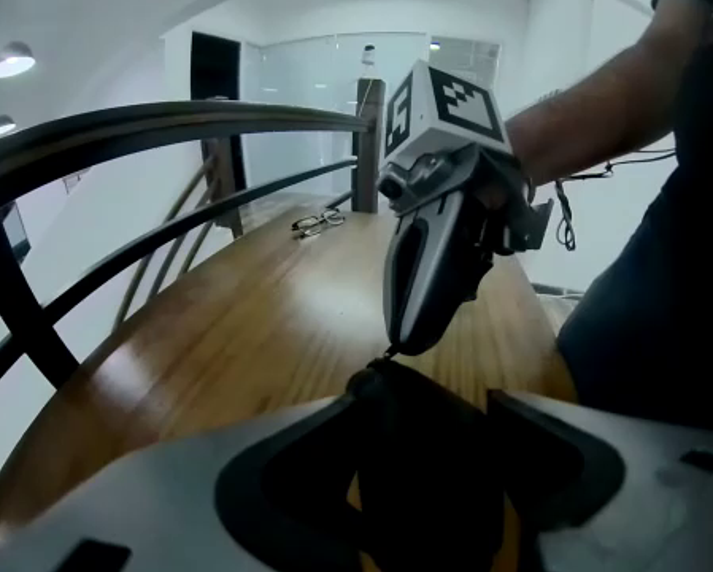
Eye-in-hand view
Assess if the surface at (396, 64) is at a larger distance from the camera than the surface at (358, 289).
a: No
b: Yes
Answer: b
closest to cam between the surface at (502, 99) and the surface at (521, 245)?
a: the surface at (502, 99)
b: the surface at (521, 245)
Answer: b
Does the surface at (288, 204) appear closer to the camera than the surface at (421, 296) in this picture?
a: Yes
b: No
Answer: b
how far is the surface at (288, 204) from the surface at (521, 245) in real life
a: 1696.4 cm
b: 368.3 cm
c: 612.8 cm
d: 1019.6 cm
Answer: b
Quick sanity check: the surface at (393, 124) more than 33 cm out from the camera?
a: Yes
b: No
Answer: b
